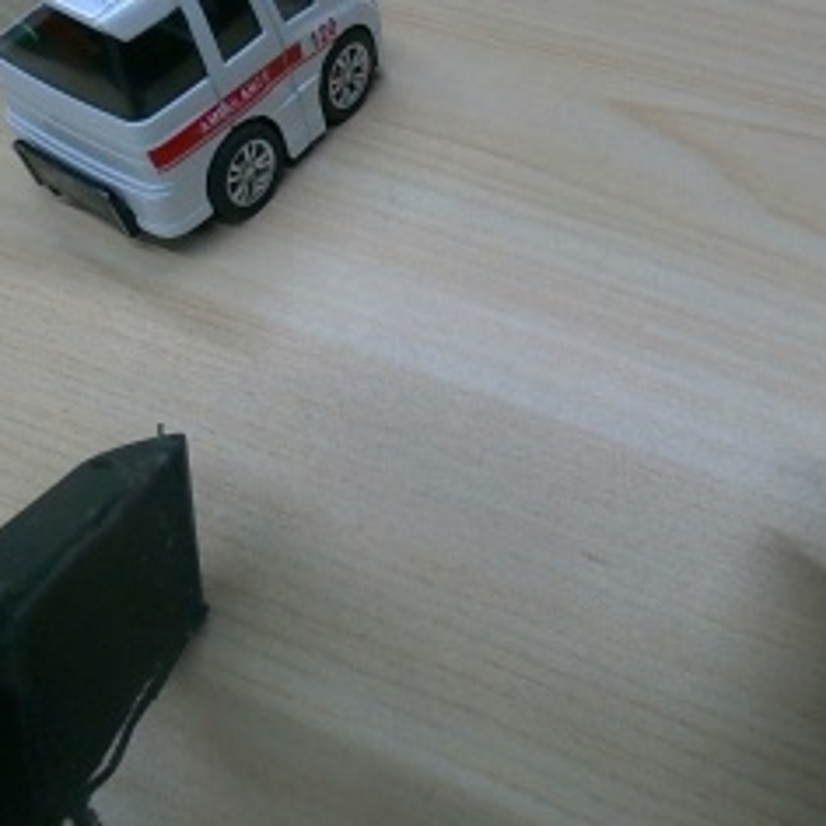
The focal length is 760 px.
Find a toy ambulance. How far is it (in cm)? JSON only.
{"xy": [173, 96], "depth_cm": 11.0}
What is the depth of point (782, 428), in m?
0.111
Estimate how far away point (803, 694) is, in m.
0.093
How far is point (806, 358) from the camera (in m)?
0.117
